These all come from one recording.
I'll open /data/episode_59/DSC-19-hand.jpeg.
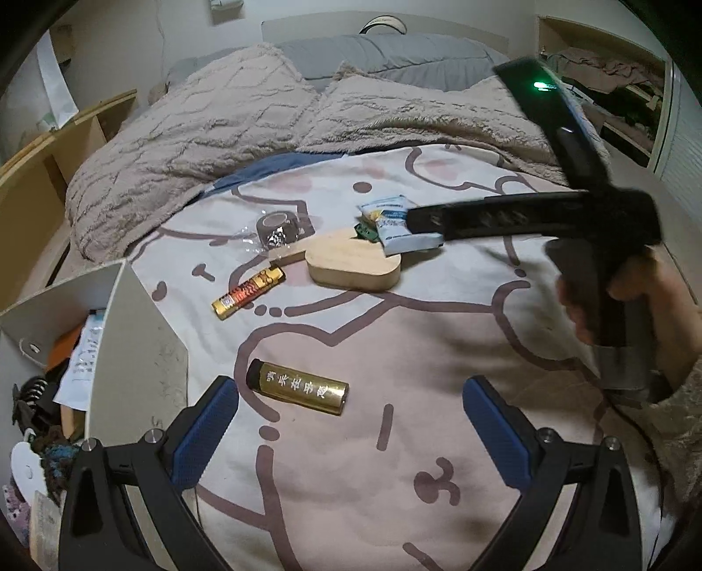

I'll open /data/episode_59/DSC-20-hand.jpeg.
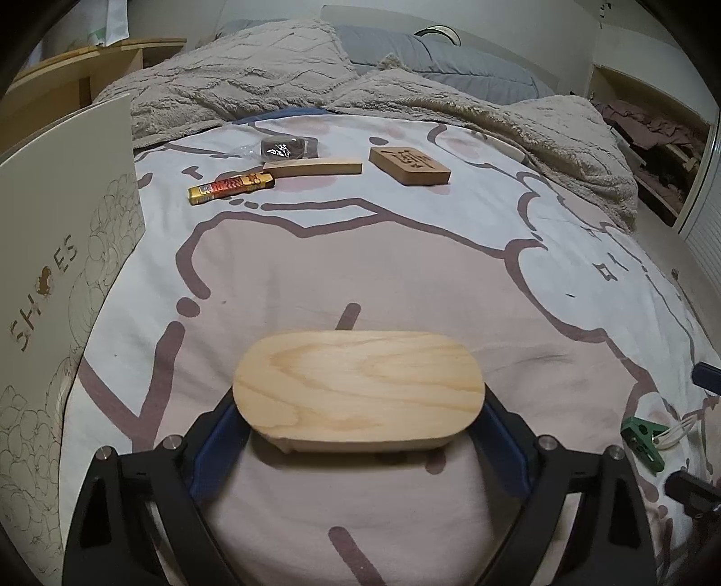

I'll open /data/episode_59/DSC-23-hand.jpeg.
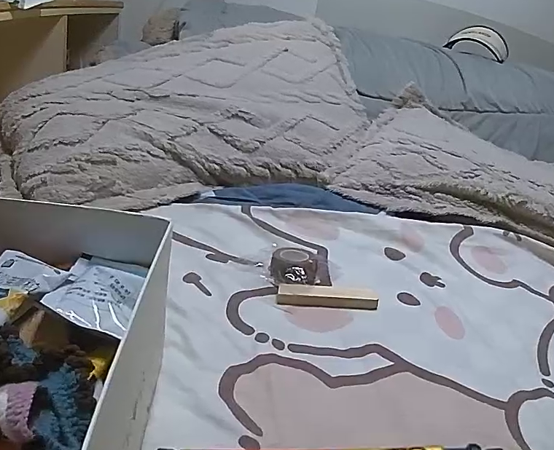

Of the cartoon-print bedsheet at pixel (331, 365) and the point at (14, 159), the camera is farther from the point at (14, 159).
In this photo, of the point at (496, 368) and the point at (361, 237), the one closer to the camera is the point at (496, 368).
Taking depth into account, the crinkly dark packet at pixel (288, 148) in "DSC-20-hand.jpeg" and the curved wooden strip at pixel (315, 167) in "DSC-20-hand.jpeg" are 1.7 in apart.
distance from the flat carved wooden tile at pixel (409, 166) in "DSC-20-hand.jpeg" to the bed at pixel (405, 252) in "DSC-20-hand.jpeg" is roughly 4.9 in
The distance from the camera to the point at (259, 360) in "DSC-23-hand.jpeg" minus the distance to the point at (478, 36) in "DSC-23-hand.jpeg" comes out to -26.2 in.
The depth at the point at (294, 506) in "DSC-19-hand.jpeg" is 5.5 in.
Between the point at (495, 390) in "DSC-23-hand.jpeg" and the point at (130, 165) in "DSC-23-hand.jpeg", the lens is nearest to the point at (495, 390) in "DSC-23-hand.jpeg".
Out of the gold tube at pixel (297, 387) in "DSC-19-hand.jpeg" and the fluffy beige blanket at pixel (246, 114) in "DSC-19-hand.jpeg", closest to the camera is the gold tube.
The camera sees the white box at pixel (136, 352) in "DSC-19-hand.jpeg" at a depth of 5.2 in.
